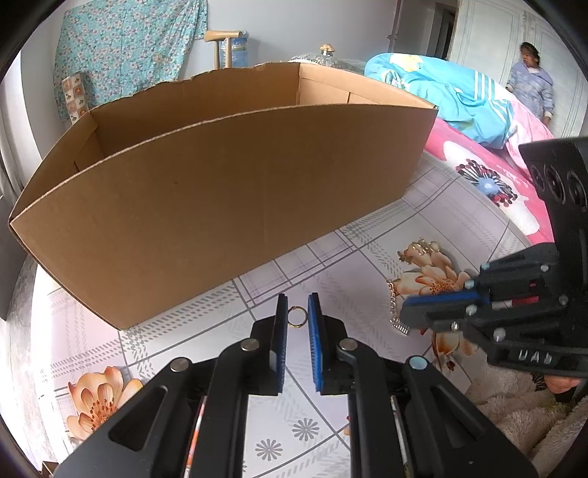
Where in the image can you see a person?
(529,81)

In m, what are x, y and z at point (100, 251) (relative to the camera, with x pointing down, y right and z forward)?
(0.002, -0.088, 0.074)

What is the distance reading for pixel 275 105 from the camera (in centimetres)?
28.5

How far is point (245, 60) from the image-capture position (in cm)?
133.1

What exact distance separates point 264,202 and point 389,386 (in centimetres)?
10.4

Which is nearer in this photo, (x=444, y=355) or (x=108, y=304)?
(x=108, y=304)

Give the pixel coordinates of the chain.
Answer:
(393, 296)

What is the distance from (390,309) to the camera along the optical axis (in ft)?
0.493

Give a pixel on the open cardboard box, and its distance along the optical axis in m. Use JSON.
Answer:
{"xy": [221, 206], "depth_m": 0.102}

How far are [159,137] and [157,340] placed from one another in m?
0.126

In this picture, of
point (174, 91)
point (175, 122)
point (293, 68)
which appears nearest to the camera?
point (174, 91)

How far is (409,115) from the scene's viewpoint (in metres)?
0.126

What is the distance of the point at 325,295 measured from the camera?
0.508 feet

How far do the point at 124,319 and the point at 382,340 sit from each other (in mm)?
174

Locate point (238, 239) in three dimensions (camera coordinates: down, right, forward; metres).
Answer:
(-0.005, -0.032, 0.129)

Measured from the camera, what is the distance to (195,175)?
81 mm

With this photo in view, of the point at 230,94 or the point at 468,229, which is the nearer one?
the point at 468,229

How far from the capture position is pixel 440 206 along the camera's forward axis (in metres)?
0.226

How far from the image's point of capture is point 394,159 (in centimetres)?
16.1

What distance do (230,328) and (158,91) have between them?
0.267 meters

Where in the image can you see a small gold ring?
[296,316]
